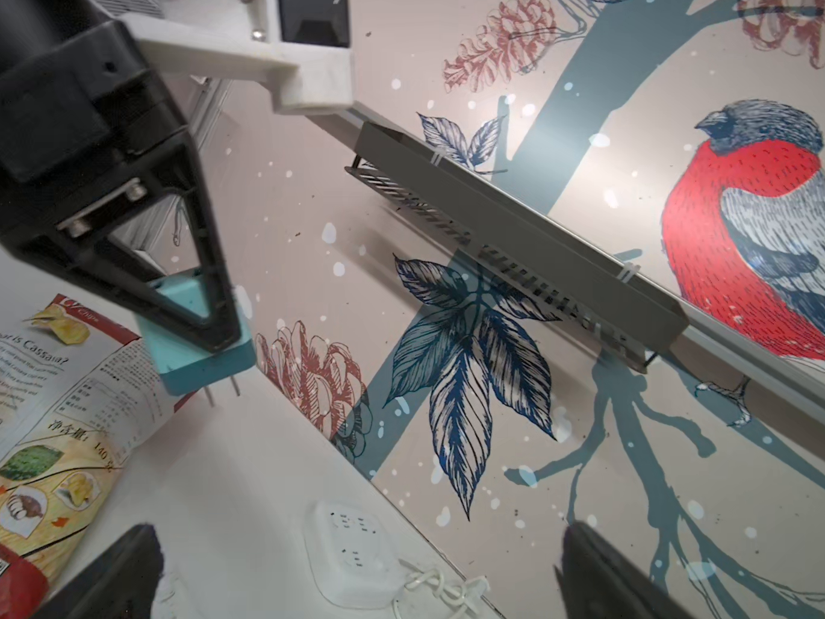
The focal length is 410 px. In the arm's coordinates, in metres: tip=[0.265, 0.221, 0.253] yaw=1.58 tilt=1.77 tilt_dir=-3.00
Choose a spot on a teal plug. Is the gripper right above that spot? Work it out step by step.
Teal plug: pixel (200, 365)
Going straight down, the gripper lands: below the picture
Offset right in the picture: about -0.061 m
Offset up in the picture: about 0.084 m
Picture right, in the arm's axes = (cos(yaw), sin(yaw)) = (cos(1.58), sin(1.58)) = (-0.009, 1.000)
Picture up, in the arm's axes = (-sin(yaw), cos(yaw)) = (-1.000, -0.009)
Move = offset right * picture right + offset up * picture up = -0.061 * (-0.009, 1.000) + 0.084 * (-1.000, -0.009) = (-0.083, -0.062) m
New position = tip + move = (0.265, 0.221) + (-0.083, -0.062) = (0.182, 0.159) m
Length of the move = sqrt((-0.083)^2 + (-0.062)^2) = 0.104 m
Lined up (within 0.02 m)? 0.104 >= 0.02, so no
